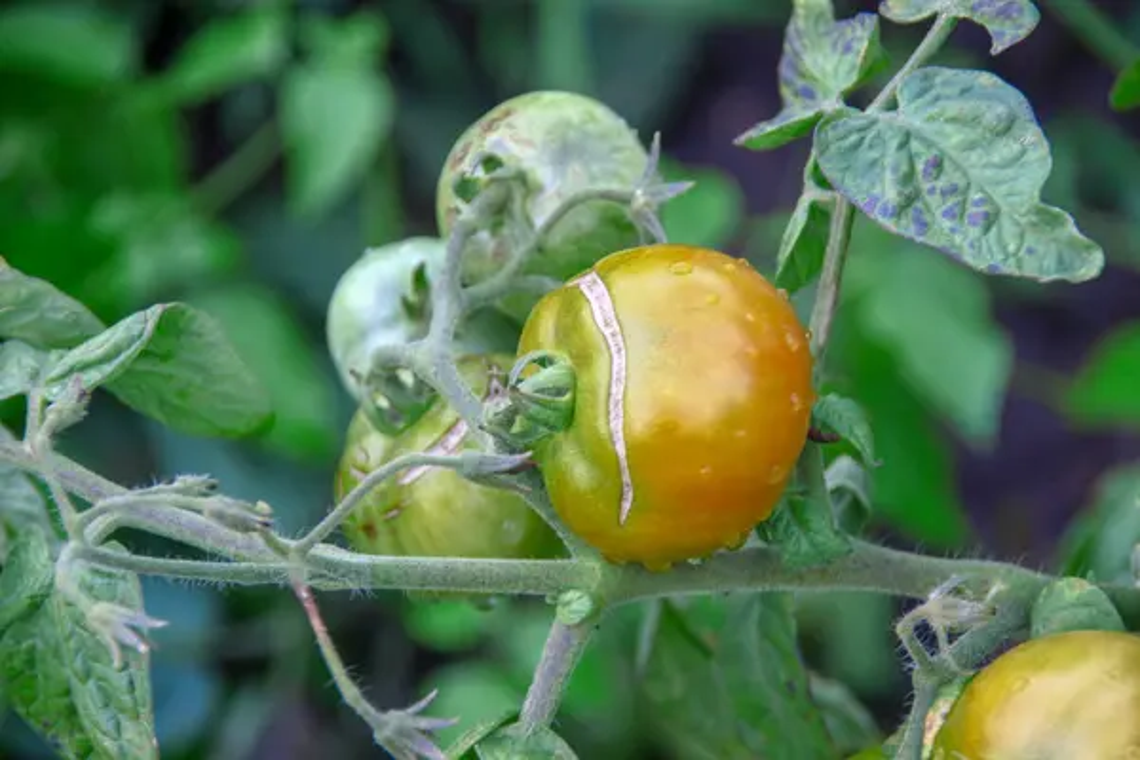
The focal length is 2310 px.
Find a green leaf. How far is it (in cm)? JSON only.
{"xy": [960, 177], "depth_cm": 42.7}
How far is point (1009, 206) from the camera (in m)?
0.419
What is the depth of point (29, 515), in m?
0.489
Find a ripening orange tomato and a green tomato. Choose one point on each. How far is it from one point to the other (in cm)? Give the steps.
Ripening orange tomato: pixel (671, 401), depth ≈ 40.9 cm
Green tomato: pixel (550, 177), depth ≈ 47.8 cm
Gap in the image plane ≈ 5.1 cm
Depth gap = 47.8 - 40.9 = 6.9 cm
Distance = sqrt(gap in the image plane^2 + depth gap^2) = sqrt(5.1^2 + 6.9^2) = 8.6 cm
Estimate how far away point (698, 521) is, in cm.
41.6
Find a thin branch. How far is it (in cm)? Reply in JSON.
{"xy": [367, 491], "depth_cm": 42.0}
